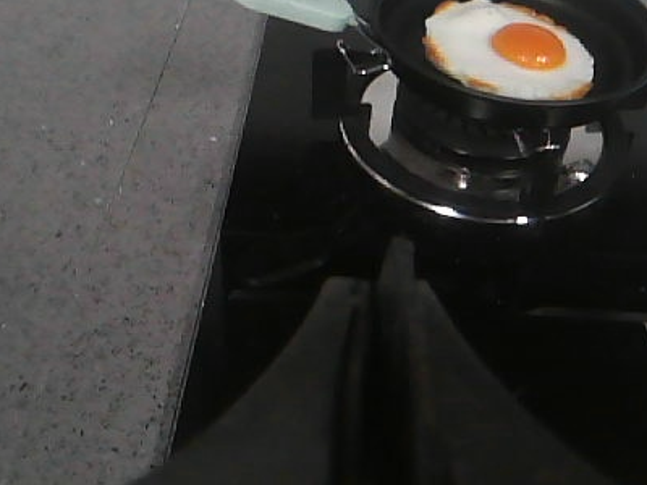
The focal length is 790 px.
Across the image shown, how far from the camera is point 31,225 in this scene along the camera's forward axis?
0.43 metres

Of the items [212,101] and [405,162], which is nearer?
[405,162]

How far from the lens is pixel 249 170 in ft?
1.50

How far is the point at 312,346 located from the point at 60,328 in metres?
0.31

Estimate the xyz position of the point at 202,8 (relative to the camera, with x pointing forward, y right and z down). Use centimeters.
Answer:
(58.6, -9.0, -17.4)

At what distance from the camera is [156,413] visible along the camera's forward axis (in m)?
0.35

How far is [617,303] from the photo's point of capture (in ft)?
1.30

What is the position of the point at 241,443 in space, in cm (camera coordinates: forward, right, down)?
(7.7, -0.7, 1.8)

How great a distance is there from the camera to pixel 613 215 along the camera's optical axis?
0.44 m

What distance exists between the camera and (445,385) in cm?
8.9

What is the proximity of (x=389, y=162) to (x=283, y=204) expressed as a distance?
64 mm

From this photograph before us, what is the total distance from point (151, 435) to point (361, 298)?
0.828 ft

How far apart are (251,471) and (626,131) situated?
461 mm

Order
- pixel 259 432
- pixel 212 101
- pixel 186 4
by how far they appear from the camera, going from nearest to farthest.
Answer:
pixel 259 432
pixel 212 101
pixel 186 4

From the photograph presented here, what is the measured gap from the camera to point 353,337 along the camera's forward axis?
4.12 inches

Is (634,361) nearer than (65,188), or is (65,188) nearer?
(634,361)

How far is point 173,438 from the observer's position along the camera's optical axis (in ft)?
1.13

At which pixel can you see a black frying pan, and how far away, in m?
(621, 39), 0.437 m
